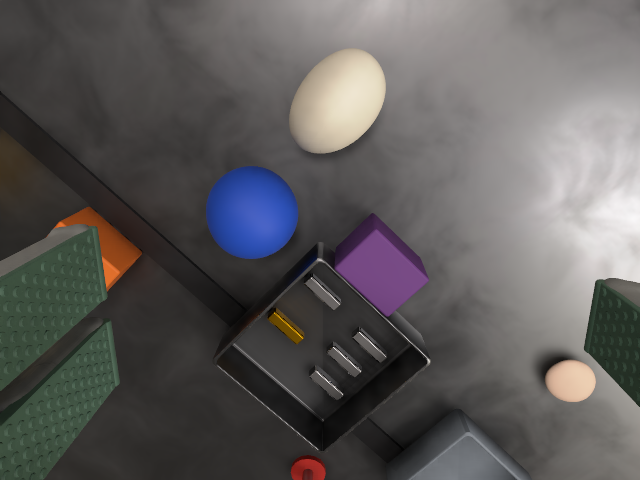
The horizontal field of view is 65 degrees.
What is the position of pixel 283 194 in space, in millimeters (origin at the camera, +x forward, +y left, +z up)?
(343, 25, 31)

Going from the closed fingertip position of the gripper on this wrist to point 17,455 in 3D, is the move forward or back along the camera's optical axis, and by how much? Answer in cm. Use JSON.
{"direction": "back", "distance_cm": 4.5}

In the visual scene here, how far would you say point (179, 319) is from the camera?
426 mm

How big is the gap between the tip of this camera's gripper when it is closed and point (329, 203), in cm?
22.1

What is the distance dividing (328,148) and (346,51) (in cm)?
6.2

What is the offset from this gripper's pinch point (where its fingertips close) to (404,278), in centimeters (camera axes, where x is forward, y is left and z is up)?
(18.2, -5.1, -0.3)

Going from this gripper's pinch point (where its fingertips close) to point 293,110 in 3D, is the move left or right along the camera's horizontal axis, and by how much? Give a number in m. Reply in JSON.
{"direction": "left", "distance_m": 0.026}

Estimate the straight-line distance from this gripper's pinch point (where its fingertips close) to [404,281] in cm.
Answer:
19.0

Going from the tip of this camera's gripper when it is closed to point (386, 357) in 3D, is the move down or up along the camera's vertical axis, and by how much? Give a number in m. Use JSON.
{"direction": "down", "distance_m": 0.071}

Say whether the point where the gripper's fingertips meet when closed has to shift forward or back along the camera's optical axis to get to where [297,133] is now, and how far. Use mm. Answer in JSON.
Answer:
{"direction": "forward", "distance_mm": 162}

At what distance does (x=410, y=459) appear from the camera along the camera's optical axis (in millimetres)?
434

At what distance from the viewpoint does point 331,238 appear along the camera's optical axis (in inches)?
15.63

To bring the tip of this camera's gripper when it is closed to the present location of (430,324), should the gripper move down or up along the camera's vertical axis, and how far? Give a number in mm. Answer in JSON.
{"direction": "down", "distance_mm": 45}

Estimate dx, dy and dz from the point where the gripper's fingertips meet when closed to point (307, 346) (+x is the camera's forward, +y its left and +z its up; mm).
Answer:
(246, 19, -64)

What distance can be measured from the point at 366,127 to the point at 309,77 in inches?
1.95

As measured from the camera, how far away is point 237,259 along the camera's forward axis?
40.7 centimetres

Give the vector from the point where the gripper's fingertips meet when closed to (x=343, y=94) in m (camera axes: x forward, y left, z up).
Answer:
(0.137, -0.006, 0.114)

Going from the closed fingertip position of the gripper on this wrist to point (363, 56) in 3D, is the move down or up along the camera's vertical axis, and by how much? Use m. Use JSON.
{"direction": "up", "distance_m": 0.140}

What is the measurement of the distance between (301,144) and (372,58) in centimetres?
7.2

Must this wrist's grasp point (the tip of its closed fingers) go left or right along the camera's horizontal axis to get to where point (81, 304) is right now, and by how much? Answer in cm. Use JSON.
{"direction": "left", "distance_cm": 8.4}
